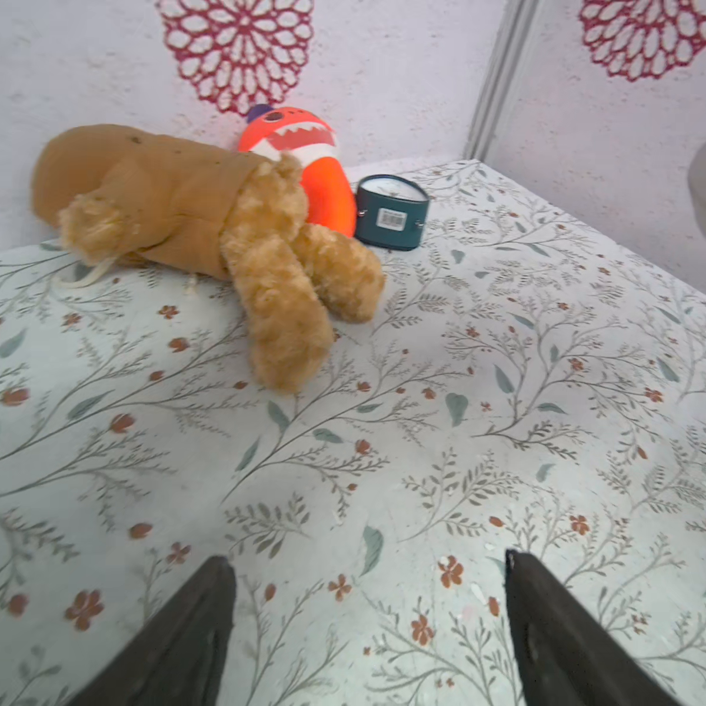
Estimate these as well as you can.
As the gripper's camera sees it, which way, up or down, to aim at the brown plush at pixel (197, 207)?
up
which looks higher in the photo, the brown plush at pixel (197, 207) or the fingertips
the brown plush at pixel (197, 207)
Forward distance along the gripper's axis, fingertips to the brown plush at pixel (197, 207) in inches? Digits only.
9.0
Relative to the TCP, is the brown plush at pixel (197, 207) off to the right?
no
